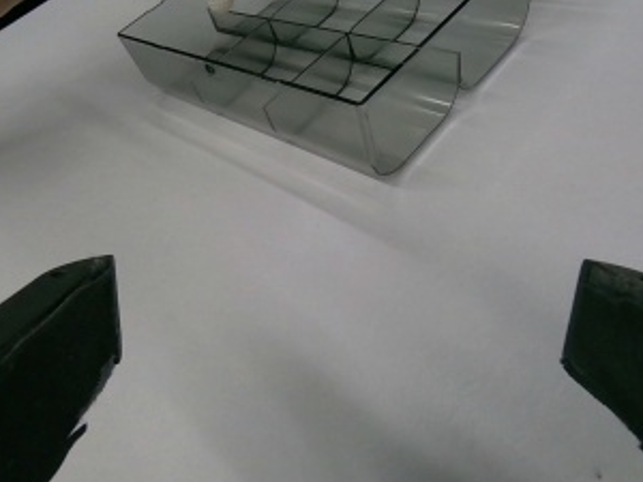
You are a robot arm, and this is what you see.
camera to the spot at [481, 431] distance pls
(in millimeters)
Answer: The camera sees the spot at [481, 431] at a depth of 133 mm.
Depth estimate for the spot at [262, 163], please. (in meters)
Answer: In camera coordinates, the spot at [262, 163] has a depth of 0.225 m.
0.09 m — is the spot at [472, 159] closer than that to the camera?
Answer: No
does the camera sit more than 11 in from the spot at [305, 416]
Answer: No
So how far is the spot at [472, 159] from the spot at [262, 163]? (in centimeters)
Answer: The vector from the spot at [472, 159] to the spot at [262, 163] has a length of 9.5 cm.
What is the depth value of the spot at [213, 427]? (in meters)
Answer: The spot at [213, 427] lies at roughly 0.153 m from the camera.
